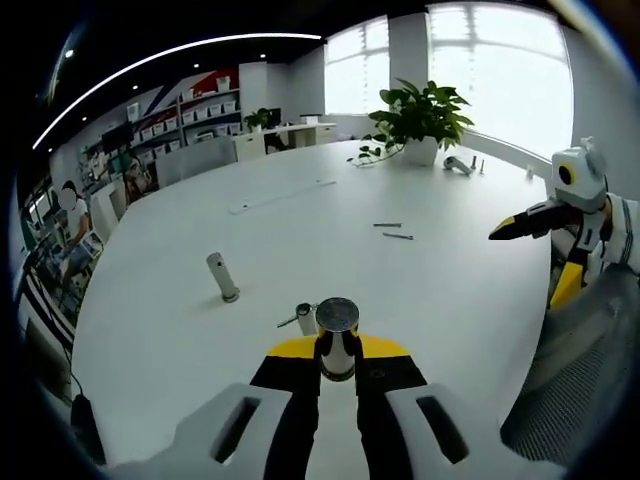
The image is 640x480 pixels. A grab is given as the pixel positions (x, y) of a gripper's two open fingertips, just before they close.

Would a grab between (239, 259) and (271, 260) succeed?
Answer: No

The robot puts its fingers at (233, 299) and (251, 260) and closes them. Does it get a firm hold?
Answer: No

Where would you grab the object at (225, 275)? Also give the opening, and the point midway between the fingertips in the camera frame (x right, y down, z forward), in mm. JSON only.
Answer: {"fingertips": [[207, 284], [237, 270]], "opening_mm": 41, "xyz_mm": [-133, 40, 224]}

